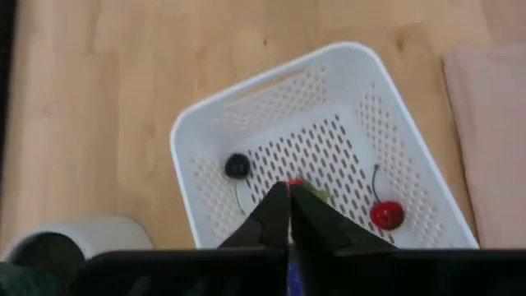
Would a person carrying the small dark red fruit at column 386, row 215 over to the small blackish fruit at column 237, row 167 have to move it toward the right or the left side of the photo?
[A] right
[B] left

B

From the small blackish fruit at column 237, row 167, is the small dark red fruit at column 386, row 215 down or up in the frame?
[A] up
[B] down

B

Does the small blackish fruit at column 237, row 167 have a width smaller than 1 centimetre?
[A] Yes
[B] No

B

